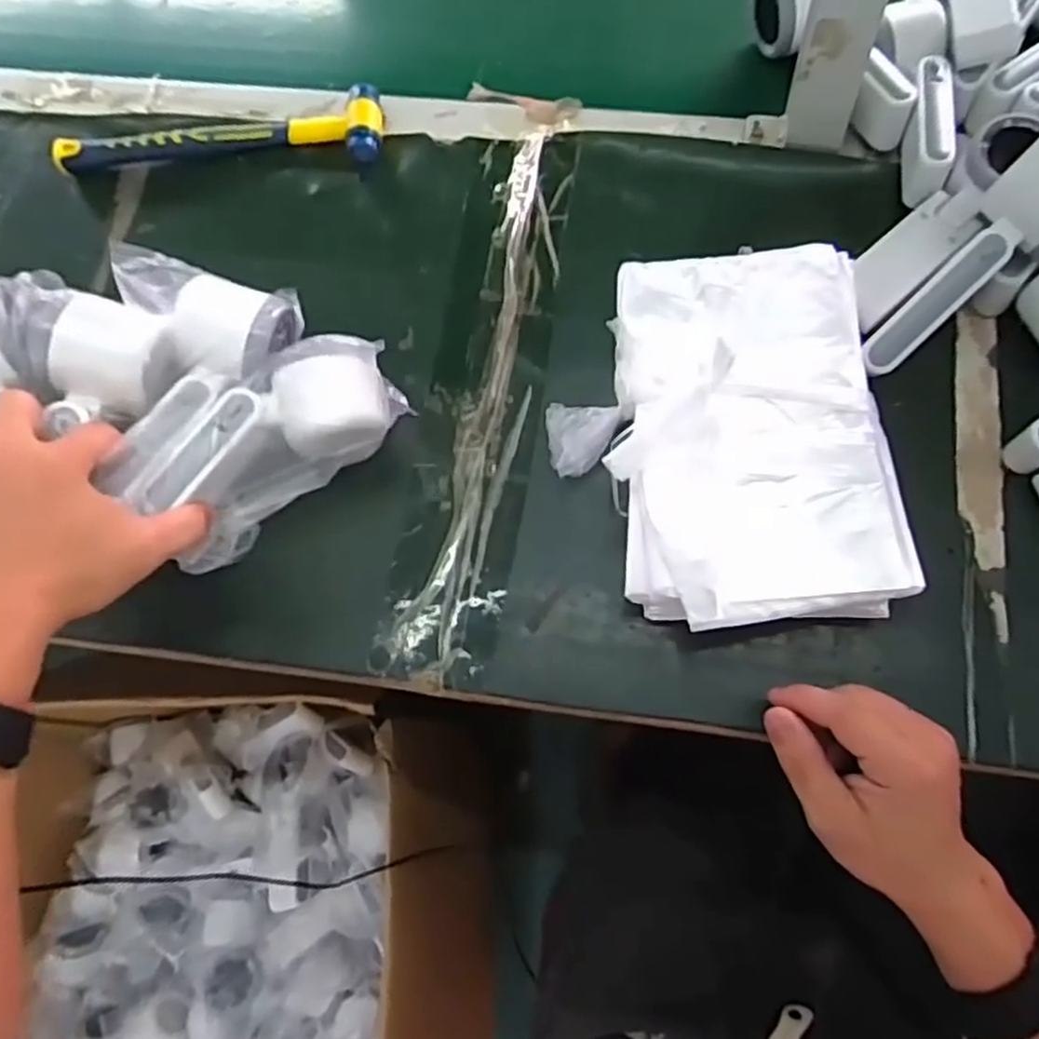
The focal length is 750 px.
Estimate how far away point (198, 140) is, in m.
0.554
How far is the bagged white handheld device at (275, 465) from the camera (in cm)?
43.3
